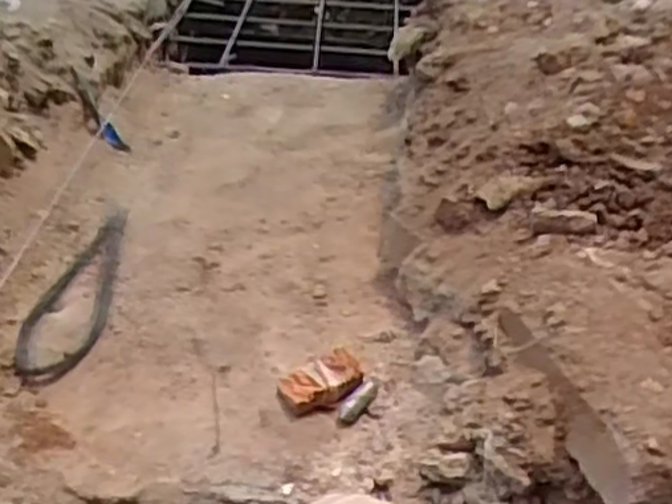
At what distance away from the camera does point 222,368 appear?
1.16 metres

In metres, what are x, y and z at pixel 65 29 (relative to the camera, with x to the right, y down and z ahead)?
(-0.528, -0.433, 1.677)

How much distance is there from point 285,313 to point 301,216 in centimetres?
30.6

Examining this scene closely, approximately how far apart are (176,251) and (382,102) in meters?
0.91

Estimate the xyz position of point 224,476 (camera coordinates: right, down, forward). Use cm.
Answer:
(-13.2, 26.7, 102.5)

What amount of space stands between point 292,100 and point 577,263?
3.865 feet

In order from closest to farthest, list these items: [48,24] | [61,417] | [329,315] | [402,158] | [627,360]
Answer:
[627,360] → [61,417] → [329,315] → [402,158] → [48,24]

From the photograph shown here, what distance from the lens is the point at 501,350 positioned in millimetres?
1064

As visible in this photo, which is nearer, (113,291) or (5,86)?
(113,291)

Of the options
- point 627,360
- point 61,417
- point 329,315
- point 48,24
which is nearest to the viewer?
point 627,360

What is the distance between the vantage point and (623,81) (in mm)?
1432

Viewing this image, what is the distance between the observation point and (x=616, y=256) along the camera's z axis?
112.5 centimetres

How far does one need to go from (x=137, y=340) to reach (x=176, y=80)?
1.08 meters

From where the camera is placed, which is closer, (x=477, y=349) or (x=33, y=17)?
(x=477, y=349)

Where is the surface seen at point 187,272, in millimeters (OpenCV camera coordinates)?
(-235, 33, 1365)

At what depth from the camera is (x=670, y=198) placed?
1.17m

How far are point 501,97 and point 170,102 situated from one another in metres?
0.84

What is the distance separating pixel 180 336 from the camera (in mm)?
1223

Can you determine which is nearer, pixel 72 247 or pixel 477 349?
pixel 477 349

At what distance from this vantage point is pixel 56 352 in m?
1.16

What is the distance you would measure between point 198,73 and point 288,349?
4.137 feet

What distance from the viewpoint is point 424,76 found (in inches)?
66.20

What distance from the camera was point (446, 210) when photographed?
51.49 inches
